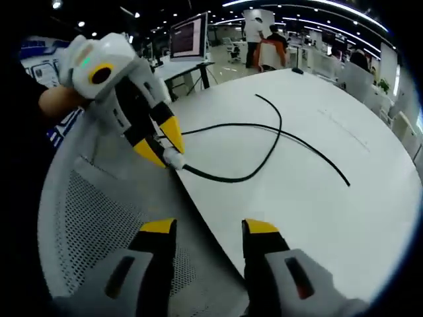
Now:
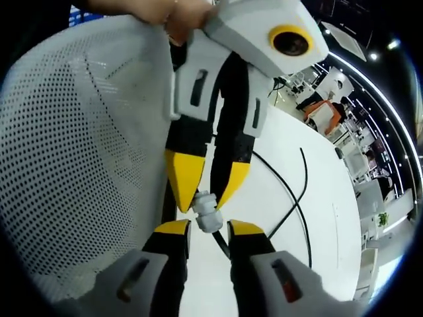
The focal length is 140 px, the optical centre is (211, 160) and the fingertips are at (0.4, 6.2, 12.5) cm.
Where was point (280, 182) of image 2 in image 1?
[254, 127]
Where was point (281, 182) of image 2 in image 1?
[255, 126]
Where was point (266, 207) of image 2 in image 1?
[253, 149]
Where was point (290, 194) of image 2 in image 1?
[269, 129]
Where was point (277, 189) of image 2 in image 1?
[254, 132]
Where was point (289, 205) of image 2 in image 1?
[273, 135]
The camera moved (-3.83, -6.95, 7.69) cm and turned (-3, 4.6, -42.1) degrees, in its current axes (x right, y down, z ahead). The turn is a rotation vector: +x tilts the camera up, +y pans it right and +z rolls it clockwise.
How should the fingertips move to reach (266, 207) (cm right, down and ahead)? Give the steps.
Same point in image 1: (253, 149)
Lens distortion: too large to triangulate
Estimated depth ≈ 25.6 cm
Right of the camera ≈ 11.1 cm
Down from the camera ≈ 9.4 cm
From the fingertips = (right, down, depth) − fingertips = (11.1, 9.4, 25.6) − (0.4, 6.2, 12.5) = (10.7, 3.2, 13.1) cm
Is that point where the fingertips would close? no
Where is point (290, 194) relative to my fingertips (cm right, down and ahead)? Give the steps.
Same point in image 1: (269, 129)
Lens distortion: too large to triangulate
Estimated depth ≈ 30.0 cm
Right of the camera ≈ 19.5 cm
Down from the camera ≈ 8.4 cm
From the fingertips = (right, down, depth) − fingertips = (19.5, 8.4, 30.0) − (0.4, 6.2, 12.5) = (19.1, 2.2, 17.5) cm
Is that point where the fingertips would close? no
